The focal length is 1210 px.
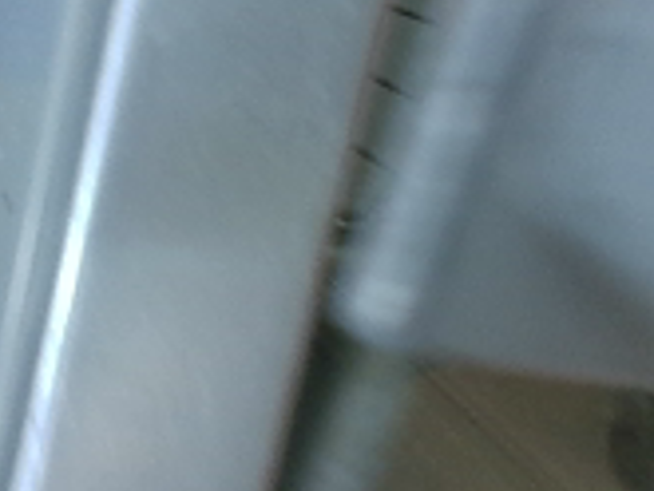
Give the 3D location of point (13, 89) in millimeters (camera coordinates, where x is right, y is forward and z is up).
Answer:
(-34, 131, 17)

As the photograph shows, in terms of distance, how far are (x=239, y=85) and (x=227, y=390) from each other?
0.03m

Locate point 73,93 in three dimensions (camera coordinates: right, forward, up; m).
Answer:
(-0.024, 0.111, 0.014)

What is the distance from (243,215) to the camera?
10.9 centimetres

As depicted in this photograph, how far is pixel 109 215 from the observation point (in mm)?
108

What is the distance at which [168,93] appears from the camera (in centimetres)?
10.6

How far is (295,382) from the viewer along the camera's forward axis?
114 mm

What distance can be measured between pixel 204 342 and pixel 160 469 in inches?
0.51

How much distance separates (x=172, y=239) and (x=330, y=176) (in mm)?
15

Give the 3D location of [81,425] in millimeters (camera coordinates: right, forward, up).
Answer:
(-23, 112, -17)

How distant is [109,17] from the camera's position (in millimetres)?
107

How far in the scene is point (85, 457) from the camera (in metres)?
0.11

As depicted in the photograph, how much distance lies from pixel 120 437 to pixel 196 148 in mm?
28

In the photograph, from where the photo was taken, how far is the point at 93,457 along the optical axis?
4.43 inches

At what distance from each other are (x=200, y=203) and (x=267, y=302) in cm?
1.1

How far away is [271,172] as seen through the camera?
0.355 ft

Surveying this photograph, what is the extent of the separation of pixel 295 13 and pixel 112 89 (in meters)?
0.02

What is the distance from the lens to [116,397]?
0.11 m
